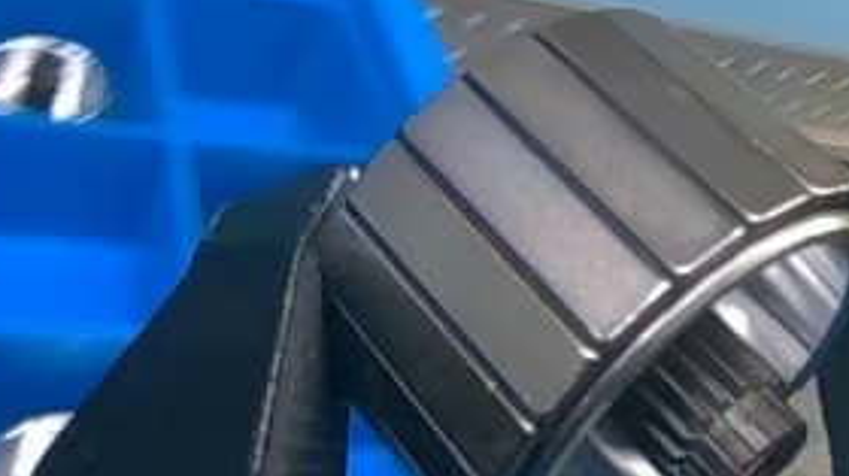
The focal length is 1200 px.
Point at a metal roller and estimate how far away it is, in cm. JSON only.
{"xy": [595, 265], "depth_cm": 8.0}
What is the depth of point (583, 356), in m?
0.077
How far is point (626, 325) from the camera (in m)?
0.077
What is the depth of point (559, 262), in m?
0.081
